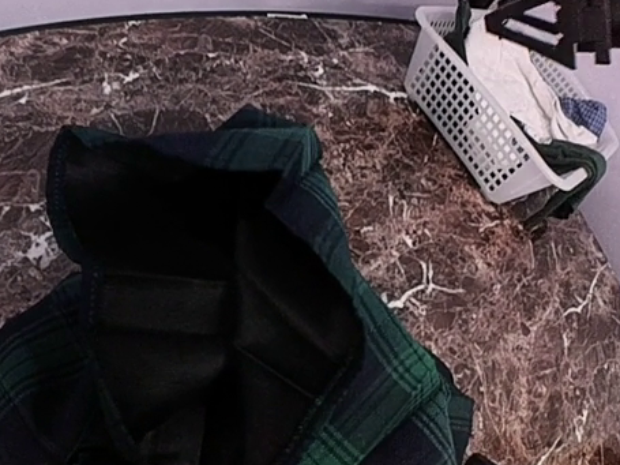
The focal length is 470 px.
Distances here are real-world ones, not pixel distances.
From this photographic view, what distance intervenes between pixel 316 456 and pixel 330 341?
0.06 metres

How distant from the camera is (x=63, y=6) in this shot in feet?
1.32

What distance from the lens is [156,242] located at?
0.20 meters

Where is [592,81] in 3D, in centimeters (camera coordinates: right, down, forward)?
(46.7, -24.4, 64.6)

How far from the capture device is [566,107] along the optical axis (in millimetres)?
658

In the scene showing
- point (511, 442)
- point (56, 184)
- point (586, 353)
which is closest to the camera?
point (56, 184)

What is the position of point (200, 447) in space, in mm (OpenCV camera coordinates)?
(-49, 101, 199)

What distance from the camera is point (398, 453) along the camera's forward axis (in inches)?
9.31

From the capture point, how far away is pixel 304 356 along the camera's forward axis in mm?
200

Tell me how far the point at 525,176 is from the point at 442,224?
110 millimetres

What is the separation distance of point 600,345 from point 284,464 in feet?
1.71

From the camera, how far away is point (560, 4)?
0.28 meters

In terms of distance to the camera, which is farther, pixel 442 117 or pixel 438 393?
pixel 442 117

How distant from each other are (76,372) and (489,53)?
2.021 ft

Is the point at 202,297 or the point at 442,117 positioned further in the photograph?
the point at 442,117

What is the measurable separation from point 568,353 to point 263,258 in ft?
1.45

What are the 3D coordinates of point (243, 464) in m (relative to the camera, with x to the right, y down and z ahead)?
(-0.027, 0.100, 0.183)

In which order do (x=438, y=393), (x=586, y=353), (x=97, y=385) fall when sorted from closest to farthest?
(x=97, y=385)
(x=438, y=393)
(x=586, y=353)

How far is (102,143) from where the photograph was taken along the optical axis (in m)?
0.19

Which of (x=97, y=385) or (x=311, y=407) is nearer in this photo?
(x=97, y=385)

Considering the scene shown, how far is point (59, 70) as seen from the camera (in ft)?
1.21

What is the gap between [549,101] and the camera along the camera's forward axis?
606 millimetres

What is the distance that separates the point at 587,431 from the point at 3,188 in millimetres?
626
